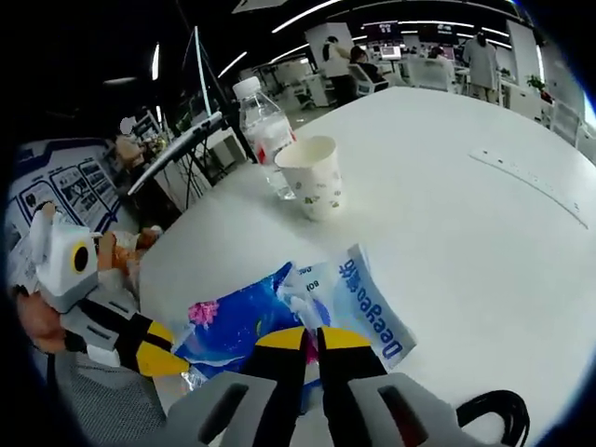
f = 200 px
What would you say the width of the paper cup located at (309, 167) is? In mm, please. approx. 51 millimeters
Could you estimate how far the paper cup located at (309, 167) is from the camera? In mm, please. approx. 166 millimeters
